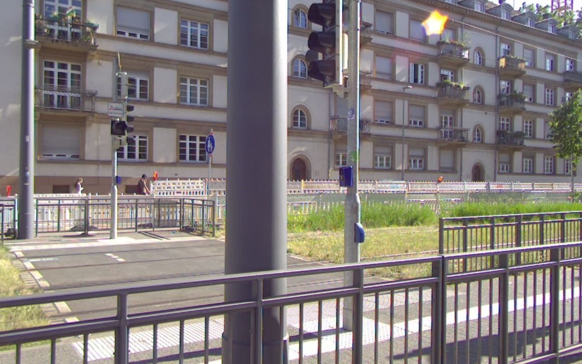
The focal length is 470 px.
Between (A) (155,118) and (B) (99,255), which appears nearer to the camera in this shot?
(B) (99,255)

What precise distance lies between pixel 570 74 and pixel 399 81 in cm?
2355

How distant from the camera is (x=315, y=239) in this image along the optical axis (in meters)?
12.0

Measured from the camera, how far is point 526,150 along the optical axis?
46.9 meters

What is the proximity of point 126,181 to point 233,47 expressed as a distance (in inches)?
926

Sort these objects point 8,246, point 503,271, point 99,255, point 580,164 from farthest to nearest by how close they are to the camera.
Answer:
1. point 580,164
2. point 8,246
3. point 99,255
4. point 503,271

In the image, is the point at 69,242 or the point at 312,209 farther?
the point at 312,209

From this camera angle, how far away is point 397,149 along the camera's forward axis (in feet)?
120

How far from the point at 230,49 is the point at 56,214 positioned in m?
13.4

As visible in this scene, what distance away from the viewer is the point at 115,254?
8.82 metres

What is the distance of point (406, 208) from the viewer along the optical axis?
18737mm

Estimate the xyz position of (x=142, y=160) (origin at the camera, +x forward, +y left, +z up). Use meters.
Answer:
(24.77, 8.02, 1.13)

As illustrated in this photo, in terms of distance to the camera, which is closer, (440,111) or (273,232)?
(273,232)

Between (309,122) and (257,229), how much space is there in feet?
61.0

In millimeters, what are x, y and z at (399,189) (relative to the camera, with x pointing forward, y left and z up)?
(20103, -4395, -297)

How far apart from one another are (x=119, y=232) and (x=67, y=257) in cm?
384

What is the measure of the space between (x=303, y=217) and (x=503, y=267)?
7.83 meters

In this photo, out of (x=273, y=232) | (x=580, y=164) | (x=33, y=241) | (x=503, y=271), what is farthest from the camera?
(x=580, y=164)

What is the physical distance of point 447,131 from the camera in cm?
3873

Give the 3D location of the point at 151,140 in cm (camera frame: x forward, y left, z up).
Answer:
(2508, 759, 215)

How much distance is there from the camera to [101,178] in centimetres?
2354

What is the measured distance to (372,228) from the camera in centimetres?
1505

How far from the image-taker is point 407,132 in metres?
37.2
